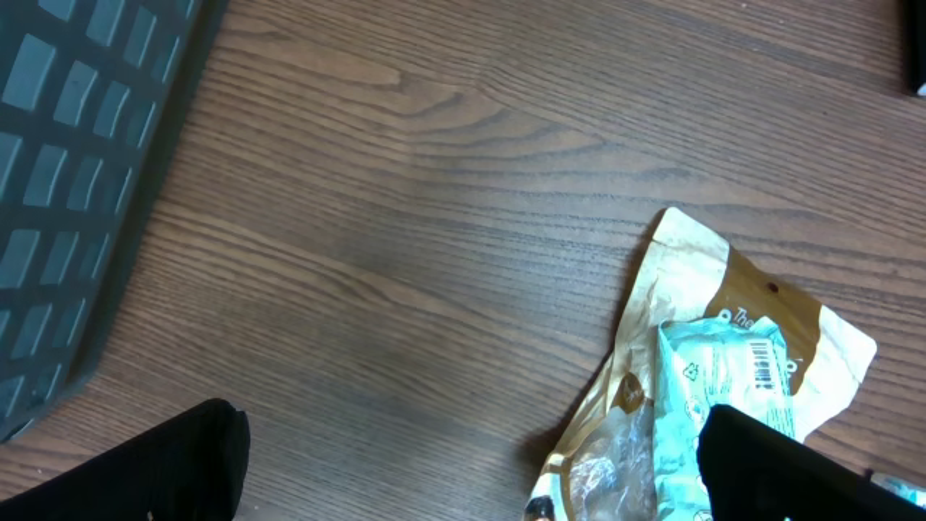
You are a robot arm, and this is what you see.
Which direction and how far sideways to align the fingertips with the teal packet at x=721, y=361?
1. right 131 millimetres 2. left 131 millimetres
1
tcp to the teal packet at x=721, y=361 along the approach axis, how far
1. 246 millimetres 2. 85 millimetres 3. 121 millimetres 4. 173 millimetres
3
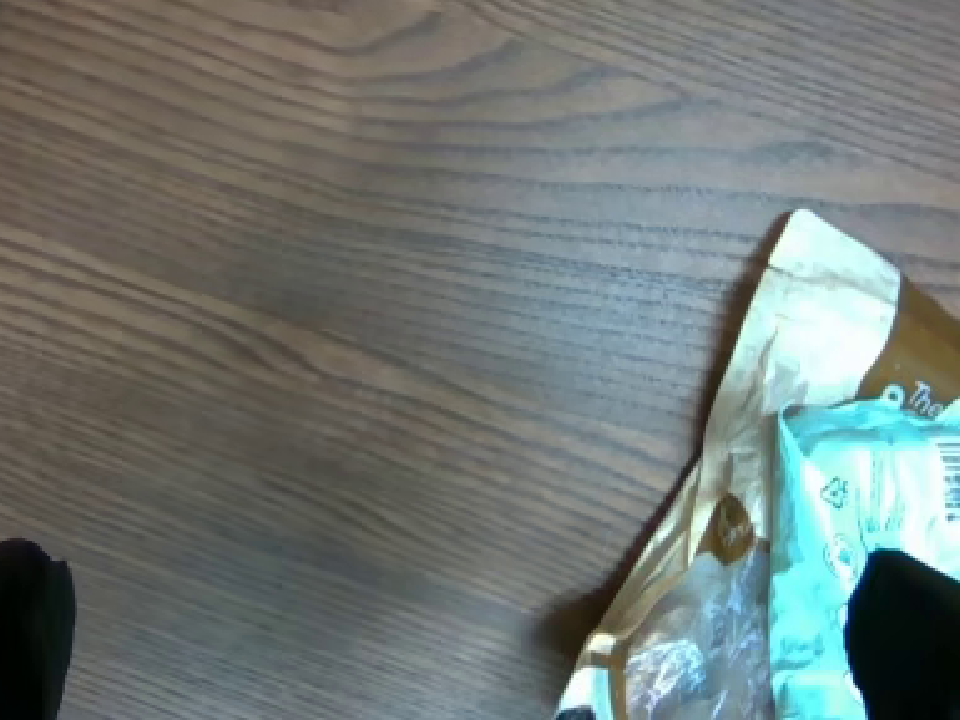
Which direction and how far sideways to align the fingertips with the teal packet at x=886, y=479?
1. left 131 millimetres 2. right 131 millimetres
2
tcp to the teal packet at x=886, y=479 along the approach axis, how far
1. 343 millimetres 2. 120 millimetres 3. 171 millimetres 4. 242 millimetres
2
